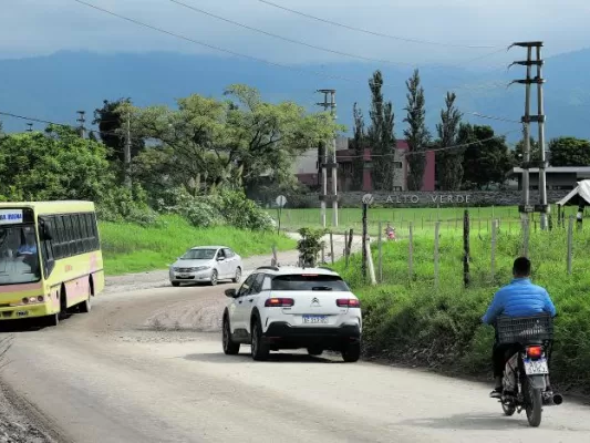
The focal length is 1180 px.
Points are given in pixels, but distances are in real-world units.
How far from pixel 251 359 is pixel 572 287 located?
242 inches

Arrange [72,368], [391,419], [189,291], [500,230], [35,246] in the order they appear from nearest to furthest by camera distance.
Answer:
[391,419], [72,368], [35,246], [189,291], [500,230]

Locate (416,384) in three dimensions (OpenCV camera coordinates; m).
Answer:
(1.73, 2.32, 16.79)

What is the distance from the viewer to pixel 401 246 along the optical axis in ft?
154

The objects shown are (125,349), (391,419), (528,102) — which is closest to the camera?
(391,419)

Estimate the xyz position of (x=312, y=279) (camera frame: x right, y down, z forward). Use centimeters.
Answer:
(31, 103, 2089)

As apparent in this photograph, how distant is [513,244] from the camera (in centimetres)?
3739

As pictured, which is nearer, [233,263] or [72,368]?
[72,368]

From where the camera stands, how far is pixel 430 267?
32.6 m

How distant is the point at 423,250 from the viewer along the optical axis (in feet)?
138

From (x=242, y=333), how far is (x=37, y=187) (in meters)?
47.4

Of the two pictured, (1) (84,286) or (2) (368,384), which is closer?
(2) (368,384)

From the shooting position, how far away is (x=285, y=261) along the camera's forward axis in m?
60.7

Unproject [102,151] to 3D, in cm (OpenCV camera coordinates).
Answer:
(-1199, -438, 7337)

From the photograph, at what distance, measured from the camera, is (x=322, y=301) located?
20.3 metres

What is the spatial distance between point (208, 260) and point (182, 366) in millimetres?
28315

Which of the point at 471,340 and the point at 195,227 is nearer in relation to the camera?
the point at 471,340

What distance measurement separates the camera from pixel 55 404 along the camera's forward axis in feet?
47.5

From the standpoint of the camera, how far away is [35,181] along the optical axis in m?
66.5

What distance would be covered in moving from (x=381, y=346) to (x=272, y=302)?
3.23 m

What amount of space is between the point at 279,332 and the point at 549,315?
334 inches

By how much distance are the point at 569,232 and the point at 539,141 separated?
154 ft

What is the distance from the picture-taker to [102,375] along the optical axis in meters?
18.0
